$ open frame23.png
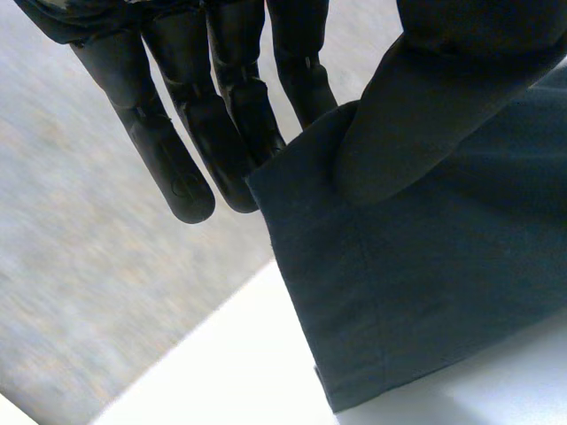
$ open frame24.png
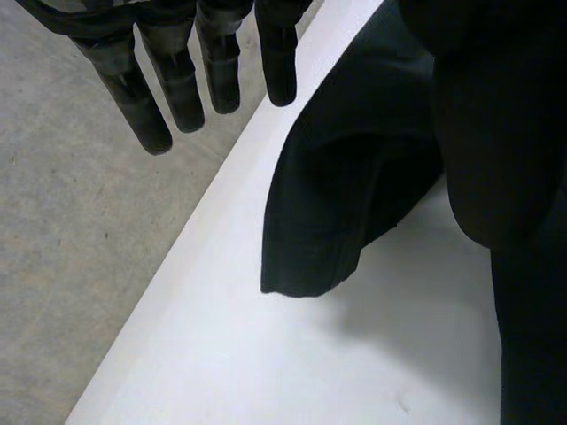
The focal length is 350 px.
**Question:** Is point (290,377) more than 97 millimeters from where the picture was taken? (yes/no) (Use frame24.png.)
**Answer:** yes

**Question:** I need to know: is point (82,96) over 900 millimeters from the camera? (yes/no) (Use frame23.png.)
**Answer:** no

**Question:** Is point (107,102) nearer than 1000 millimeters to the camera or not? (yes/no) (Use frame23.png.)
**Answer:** yes

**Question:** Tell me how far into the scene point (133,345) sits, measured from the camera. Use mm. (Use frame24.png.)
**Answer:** The camera sees point (133,345) at a depth of 480 millimeters.

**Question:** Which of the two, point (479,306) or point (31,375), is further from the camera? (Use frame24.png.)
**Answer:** Comparing point (31,375) and point (479,306), the more distant object is point (31,375).

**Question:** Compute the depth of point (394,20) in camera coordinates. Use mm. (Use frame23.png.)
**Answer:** Looking through the camera, point (394,20) is about 716 millimeters away.

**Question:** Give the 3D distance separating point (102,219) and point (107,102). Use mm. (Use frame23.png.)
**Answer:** Point (102,219) and point (107,102) are 194 millimeters apart.

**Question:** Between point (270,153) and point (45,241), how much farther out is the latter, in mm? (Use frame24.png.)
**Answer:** Subtracting the depth of point (270,153) from that of point (45,241) gives 81 millimeters.

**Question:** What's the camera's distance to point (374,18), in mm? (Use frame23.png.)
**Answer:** From where the picture was taken, point (374,18) is about 703 millimeters away.

